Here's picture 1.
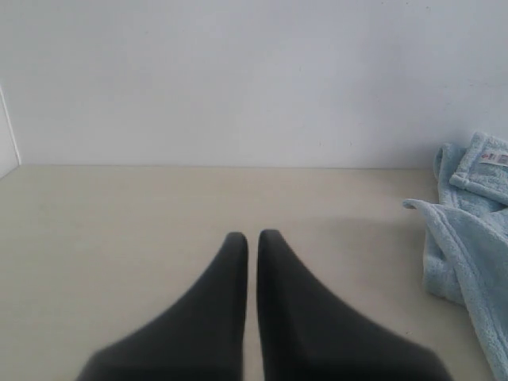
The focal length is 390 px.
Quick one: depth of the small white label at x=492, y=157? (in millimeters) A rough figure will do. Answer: 551
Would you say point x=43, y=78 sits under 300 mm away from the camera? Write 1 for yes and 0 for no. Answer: 0
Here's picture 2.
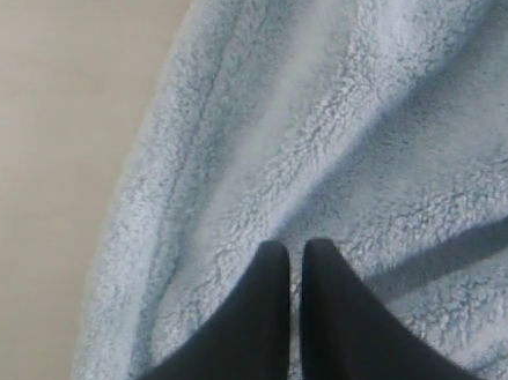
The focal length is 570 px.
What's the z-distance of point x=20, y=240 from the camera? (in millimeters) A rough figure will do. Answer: 181
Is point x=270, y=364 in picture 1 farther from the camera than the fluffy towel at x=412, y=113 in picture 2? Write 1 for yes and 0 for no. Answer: 0
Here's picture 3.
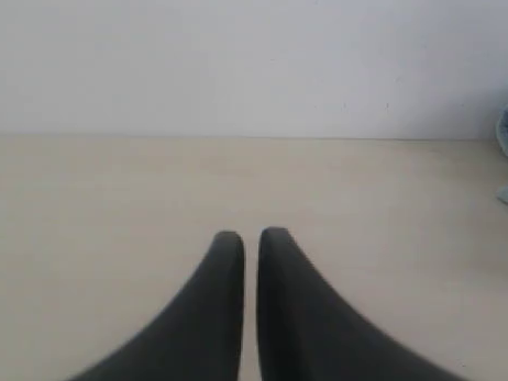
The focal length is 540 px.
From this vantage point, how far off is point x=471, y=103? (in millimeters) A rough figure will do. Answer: 614
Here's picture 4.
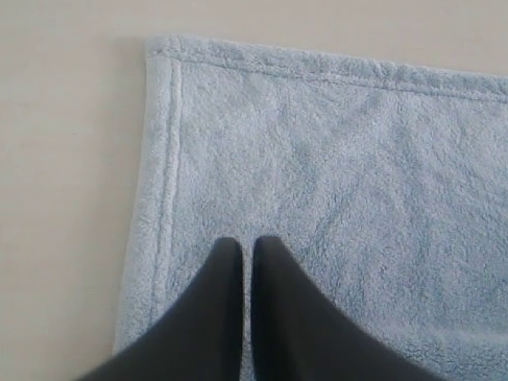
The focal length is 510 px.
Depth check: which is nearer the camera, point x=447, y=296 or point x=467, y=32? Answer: point x=447, y=296
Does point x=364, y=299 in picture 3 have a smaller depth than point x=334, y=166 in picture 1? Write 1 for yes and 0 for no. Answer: 1
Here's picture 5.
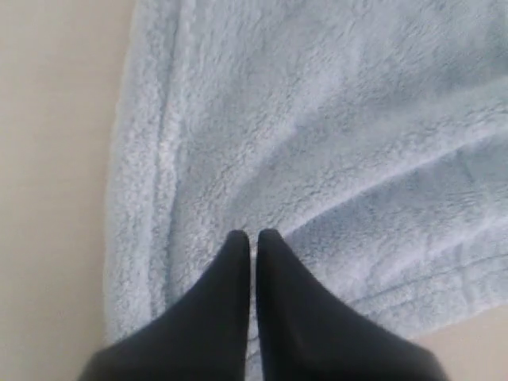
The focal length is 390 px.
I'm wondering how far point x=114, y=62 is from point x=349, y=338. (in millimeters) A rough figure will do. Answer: 116
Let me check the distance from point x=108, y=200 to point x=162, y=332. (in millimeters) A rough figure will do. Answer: 87
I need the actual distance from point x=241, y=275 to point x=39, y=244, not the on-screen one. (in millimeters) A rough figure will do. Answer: 87
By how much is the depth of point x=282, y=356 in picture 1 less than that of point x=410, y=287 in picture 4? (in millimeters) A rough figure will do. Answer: 218
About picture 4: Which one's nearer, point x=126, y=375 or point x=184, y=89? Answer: point x=126, y=375
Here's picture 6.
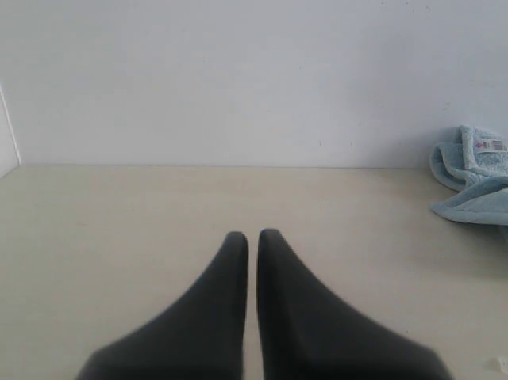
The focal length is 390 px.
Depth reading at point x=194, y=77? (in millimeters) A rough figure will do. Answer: 584
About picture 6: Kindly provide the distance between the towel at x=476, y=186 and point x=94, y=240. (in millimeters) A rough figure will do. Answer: 487
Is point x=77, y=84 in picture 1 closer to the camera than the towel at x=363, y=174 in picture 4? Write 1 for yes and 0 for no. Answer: 0
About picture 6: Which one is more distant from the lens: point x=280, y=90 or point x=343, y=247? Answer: point x=280, y=90
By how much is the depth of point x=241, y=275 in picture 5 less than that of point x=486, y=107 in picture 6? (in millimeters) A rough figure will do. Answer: 501
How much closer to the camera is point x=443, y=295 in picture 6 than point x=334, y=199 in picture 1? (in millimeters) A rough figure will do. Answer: 175
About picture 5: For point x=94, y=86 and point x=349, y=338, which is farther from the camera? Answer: point x=94, y=86
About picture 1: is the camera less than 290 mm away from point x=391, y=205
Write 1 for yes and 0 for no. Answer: 0
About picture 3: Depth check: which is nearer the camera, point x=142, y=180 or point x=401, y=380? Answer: point x=401, y=380
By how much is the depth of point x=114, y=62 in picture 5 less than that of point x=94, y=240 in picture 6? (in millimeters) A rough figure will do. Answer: 331
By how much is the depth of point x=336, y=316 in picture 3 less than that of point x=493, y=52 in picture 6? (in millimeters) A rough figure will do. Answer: 470
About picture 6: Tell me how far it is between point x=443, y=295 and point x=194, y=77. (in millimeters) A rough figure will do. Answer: 428
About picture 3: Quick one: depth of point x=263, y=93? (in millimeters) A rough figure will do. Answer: 617
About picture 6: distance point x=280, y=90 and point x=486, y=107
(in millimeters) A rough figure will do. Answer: 309
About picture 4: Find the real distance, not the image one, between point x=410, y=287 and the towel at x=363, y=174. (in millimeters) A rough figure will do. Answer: 68
